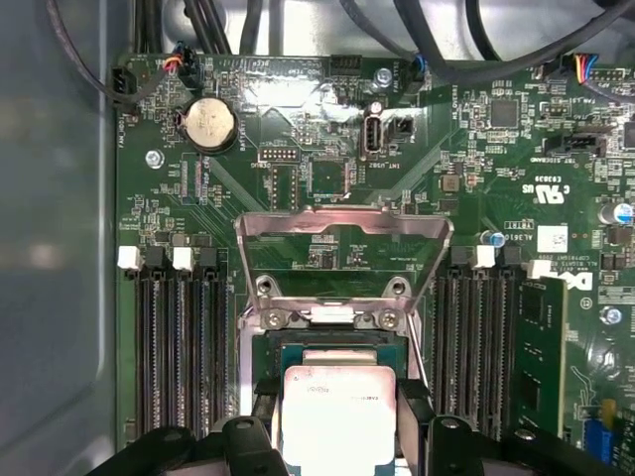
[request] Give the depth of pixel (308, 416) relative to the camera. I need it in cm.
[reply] approximately 14.3cm
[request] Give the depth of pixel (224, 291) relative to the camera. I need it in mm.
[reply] approximately 166mm
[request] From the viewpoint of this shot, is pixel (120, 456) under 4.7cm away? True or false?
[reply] false
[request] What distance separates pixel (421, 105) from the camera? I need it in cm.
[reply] approximately 16.7cm
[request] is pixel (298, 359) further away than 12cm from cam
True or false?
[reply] true
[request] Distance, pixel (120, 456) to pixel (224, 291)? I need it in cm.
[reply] approximately 8.1cm
